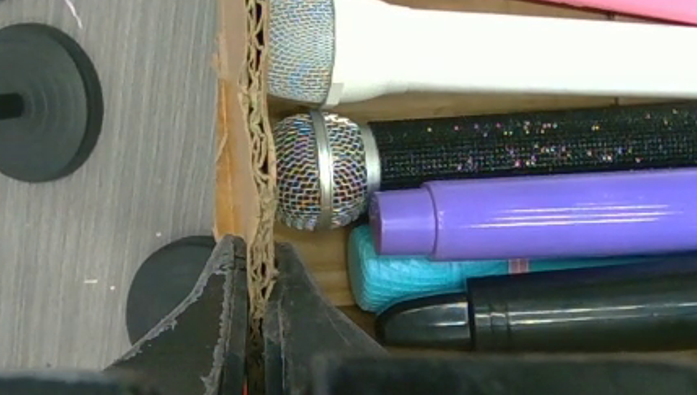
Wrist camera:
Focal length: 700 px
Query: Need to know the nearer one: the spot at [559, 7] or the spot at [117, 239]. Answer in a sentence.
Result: The spot at [559, 7] is closer.
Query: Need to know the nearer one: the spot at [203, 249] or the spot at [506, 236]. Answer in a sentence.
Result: The spot at [506, 236] is closer.
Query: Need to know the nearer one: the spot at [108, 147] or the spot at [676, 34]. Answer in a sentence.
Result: The spot at [676, 34] is closer.
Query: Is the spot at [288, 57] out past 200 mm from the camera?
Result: Yes.
